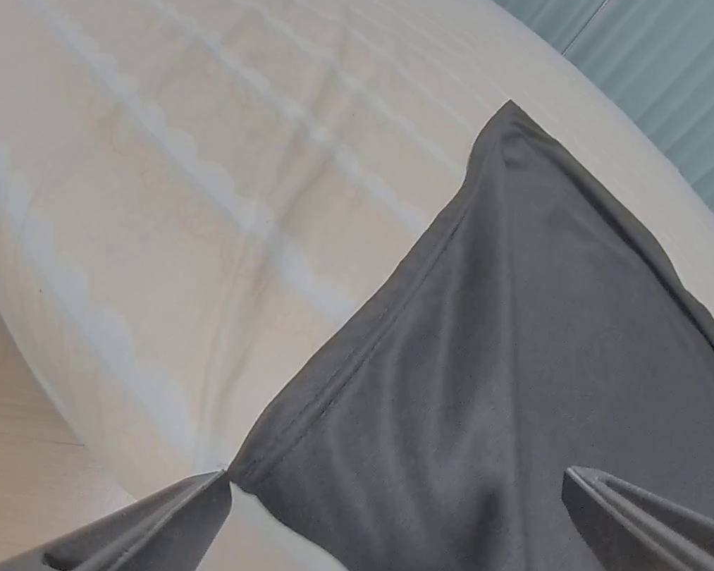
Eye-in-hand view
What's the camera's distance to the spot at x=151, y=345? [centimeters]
11.9 cm or so.
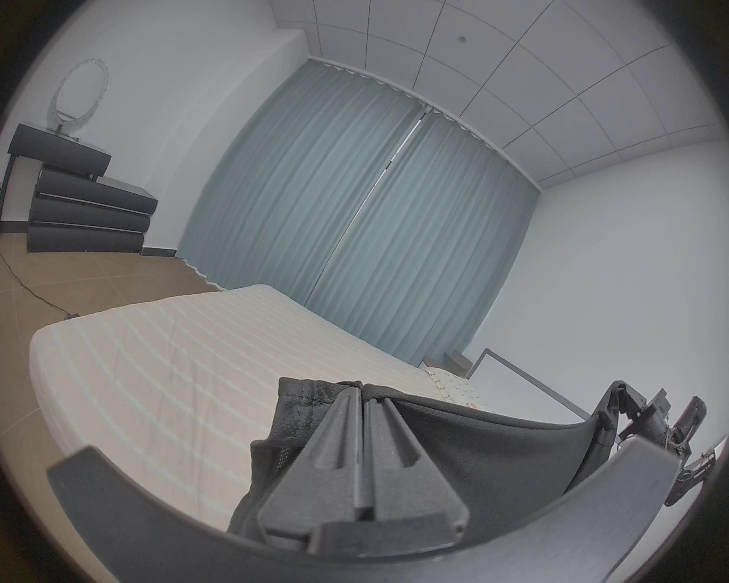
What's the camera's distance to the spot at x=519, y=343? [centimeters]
133.4 cm or so.
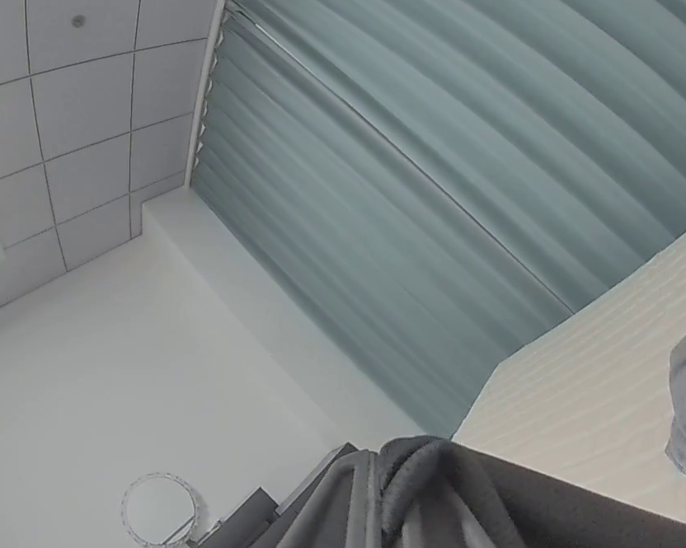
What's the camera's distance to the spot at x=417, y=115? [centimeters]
185.4 cm or so.
